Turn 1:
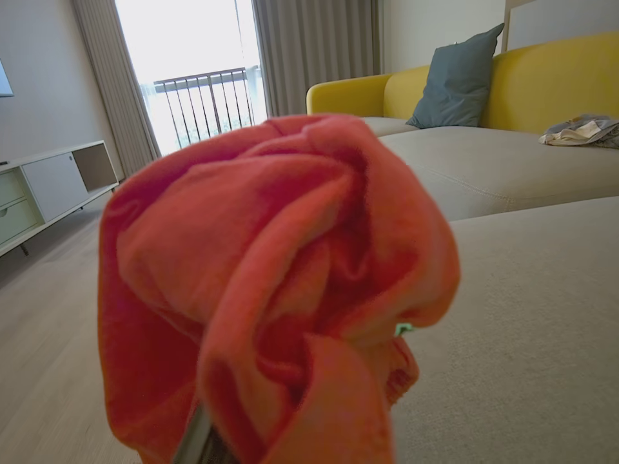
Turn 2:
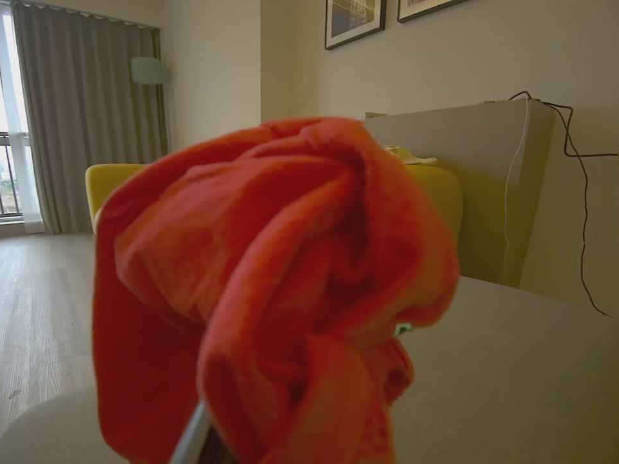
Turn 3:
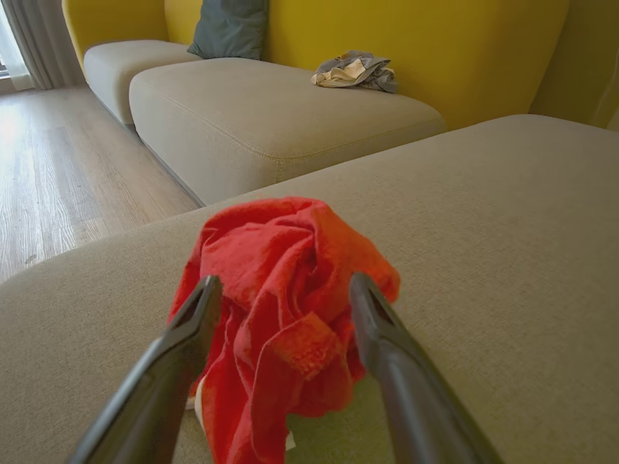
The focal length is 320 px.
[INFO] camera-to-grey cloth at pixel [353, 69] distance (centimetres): 77
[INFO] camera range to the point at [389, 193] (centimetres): 40
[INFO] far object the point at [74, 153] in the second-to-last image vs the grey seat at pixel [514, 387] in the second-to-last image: point at [74, 153] in the second-to-last image
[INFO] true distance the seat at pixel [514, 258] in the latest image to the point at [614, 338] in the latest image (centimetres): 9
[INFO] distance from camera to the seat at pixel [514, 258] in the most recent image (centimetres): 30
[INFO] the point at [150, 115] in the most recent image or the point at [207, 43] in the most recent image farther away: point at [207, 43] in the most recent image
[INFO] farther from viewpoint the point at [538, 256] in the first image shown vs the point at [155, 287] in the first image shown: point at [538, 256] in the first image shown
